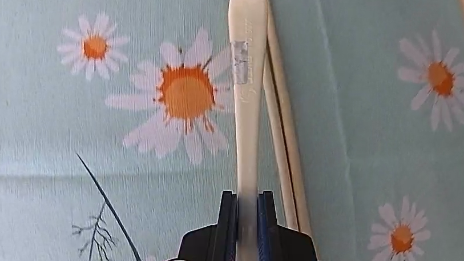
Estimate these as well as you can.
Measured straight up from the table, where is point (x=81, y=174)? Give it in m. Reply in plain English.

It's 0.000 m up.

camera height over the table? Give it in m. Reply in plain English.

The camera is at 0.160 m.

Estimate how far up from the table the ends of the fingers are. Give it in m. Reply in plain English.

I'd estimate 0.027 m.

